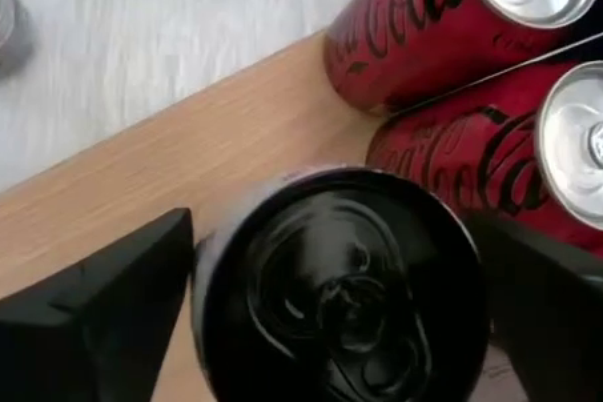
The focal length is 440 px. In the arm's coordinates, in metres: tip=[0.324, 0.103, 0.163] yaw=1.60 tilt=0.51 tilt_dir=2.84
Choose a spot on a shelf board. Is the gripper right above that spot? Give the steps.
Shelf board: pixel (132, 201)
Where the gripper would land: (332, 234)
Error right in the image ≈ -0.069 m
Error up in the image ≈ 0.011 m
Image right, in the arm's axes = (cos(yaw), sin(yaw)) = (cos(1.60), sin(1.60)) = (-0.029, 1.000)
Image up, in the arm's axes = (-sin(yaw), cos(yaw)) = (-1.000, -0.029)
Move = error right · image right + error up · image up = -0.069 · (-0.029, 1.000) + 0.011 · (-1.000, -0.029) = (-0.009, -0.069) m
Target = tip + move = (0.324, 0.103) + (-0.009, -0.069) = (0.315, 0.034) m
Distance to move = √((-0.009)² + (-0.069)²) = 0.070 m
Lined up (within 0.02 m)? 0.070 ≥ 0.02, so no
